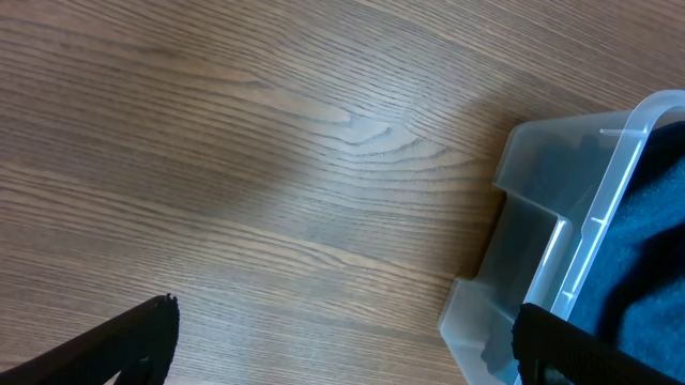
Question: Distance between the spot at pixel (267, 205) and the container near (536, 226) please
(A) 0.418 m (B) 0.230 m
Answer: B

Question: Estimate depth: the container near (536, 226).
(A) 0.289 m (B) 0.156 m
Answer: A

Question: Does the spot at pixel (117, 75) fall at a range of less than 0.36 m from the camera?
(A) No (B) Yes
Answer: B

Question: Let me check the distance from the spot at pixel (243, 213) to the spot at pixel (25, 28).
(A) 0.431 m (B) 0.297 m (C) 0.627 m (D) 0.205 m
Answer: D

